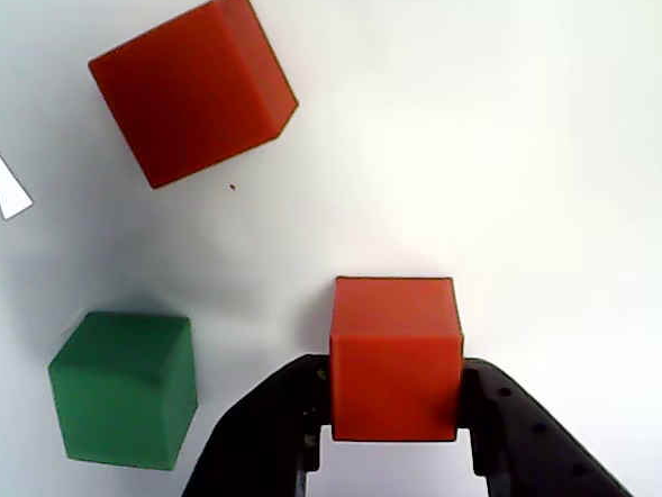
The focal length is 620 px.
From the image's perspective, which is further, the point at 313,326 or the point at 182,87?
the point at 313,326

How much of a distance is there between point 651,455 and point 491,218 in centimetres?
8.0

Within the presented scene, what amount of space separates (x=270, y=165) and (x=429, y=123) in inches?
1.16

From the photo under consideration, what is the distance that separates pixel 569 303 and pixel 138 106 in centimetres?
8.8

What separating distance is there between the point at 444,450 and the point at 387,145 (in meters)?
0.071

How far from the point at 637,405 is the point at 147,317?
0.112 metres

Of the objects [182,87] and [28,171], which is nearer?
[182,87]

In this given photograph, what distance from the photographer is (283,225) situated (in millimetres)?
116

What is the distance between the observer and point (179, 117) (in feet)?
0.279

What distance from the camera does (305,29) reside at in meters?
0.100

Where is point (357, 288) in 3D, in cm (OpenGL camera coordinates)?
(0.5, -0.7, -11.4)

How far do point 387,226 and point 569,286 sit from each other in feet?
0.125

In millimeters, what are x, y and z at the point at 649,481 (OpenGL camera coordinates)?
(83, -63, -133)

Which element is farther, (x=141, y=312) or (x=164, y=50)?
(x=141, y=312)

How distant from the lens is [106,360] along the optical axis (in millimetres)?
108

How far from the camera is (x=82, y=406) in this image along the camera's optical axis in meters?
0.106

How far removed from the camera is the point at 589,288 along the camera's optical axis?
0.374 ft

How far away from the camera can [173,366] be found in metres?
0.112

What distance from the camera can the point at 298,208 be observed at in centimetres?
11.4

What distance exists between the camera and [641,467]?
13.2 centimetres

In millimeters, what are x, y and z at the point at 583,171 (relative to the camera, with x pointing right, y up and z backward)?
(46, 14, -105)
